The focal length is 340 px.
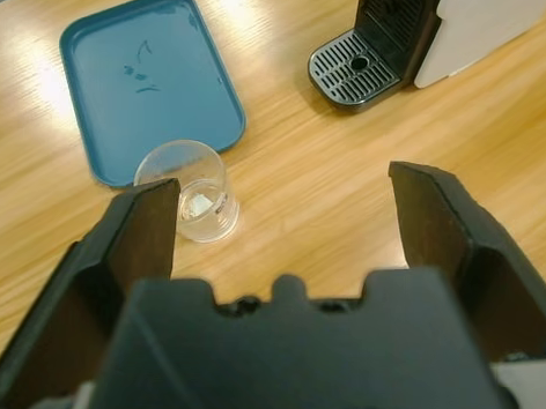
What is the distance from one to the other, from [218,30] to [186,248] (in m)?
0.270

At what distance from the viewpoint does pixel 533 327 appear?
0.211 ft

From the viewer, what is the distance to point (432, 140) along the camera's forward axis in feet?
1.172

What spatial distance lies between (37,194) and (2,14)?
27.4cm

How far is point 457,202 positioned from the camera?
0.288 feet

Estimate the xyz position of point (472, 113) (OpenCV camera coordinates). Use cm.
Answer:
(21.5, -9.8, 36.5)

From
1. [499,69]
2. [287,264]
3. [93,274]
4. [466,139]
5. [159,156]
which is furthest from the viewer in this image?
[499,69]

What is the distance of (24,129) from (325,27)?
367mm

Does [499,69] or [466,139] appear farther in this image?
[499,69]

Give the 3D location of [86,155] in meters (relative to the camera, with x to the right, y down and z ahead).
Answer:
(-0.195, -0.051, 0.365)

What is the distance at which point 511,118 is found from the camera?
36.0 centimetres

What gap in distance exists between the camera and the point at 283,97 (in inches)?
15.21

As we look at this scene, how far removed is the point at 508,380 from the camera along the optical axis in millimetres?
47

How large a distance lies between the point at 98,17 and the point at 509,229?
1.703 feet

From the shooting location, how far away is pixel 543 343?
0.061 metres

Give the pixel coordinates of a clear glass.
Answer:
(187, 192)

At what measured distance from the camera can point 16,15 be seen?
449mm

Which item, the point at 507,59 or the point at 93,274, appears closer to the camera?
the point at 93,274
